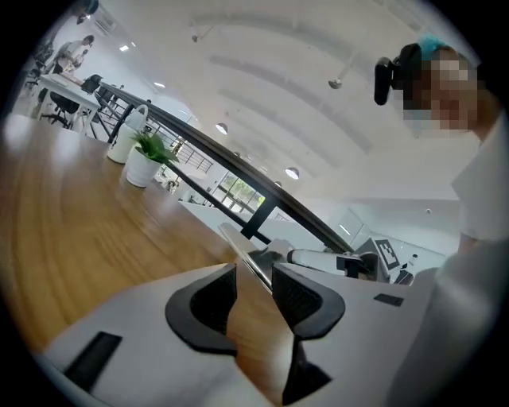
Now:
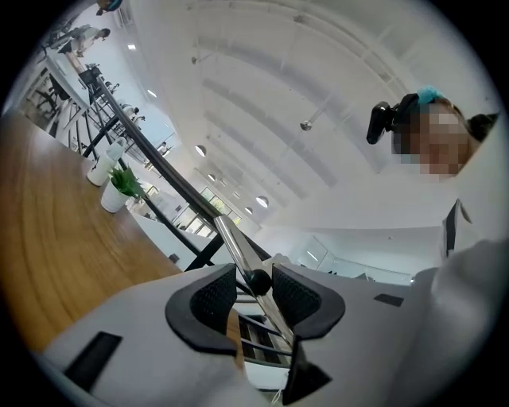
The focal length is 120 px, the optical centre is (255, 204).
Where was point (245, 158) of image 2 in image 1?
[269, 130]
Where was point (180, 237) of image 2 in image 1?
[224, 209]
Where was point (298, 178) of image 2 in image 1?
[329, 145]
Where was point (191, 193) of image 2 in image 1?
[230, 158]
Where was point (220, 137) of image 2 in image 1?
[240, 112]
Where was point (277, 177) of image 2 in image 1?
[306, 146]
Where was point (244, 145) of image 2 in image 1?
[266, 116]
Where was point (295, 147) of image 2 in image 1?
[323, 111]
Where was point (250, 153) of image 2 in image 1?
[273, 124]
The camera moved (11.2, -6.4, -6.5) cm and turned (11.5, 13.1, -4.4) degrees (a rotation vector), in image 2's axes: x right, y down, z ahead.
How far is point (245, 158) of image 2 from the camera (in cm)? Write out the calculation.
Same point in image 1: (269, 130)
Lens distortion: too large to triangulate
Estimated depth ≈ 484.7 cm
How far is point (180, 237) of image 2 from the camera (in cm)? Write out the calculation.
Same point in image 1: (224, 209)
Lens distortion: too large to triangulate
Estimated depth ≈ 56.4 cm
